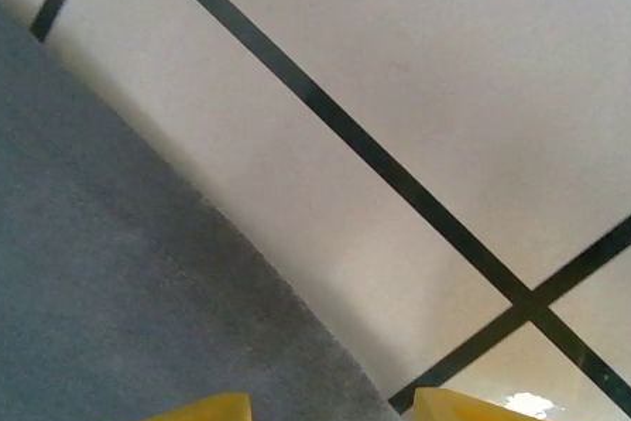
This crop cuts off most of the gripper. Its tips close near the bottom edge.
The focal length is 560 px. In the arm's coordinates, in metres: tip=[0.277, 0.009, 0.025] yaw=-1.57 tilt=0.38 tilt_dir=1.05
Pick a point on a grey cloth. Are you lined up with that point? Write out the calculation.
Grey cloth: pixel (61, 293)
Spot straight below the gripper: (354, 376)
Offset right in the picture ≈ -0.067 m
Offset up in the picture ≈ 0.008 m
Picture right, in the arm's axes = (cos(yaw), sin(yaw)) = (cos(-1.57), sin(-1.57)) = (0.001, -1.000)
Picture up, in the arm's axes = (-sin(yaw), cos(yaw)) = (1.000, 0.001)
Move = offset right × picture right + offset up × picture up = -0.067 × (0.001, -1.000) + 0.008 × (1.000, 0.001) = (0.008, 0.067) m
New position = tip + move = (0.277, 0.009) + (0.008, 0.067) = (0.285, 0.076) m
Length of the move = √(0.008² + 0.067²) = 0.067 m
Lined up (within 0.02 m)? 0.067 ≥ 0.02, so no
